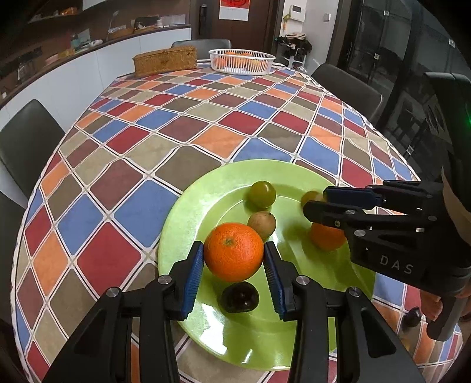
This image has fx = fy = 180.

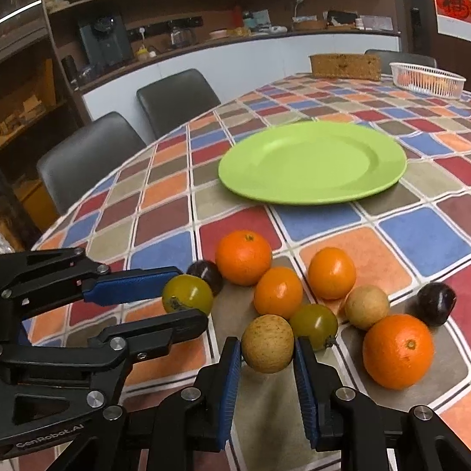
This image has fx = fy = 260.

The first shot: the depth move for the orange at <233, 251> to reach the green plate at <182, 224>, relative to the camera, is farther
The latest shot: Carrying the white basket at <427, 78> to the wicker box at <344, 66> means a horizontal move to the left in the frame.
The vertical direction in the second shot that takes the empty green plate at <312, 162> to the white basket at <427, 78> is up.
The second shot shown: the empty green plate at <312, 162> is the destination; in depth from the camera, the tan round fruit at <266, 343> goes farther
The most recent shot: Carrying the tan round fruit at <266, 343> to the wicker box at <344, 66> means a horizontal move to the right in the frame.
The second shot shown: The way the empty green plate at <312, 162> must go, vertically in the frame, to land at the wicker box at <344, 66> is up.
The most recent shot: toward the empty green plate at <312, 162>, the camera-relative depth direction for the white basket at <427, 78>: closer
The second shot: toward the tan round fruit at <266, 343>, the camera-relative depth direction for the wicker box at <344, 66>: closer
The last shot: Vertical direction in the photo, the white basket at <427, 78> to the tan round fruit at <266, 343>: down.
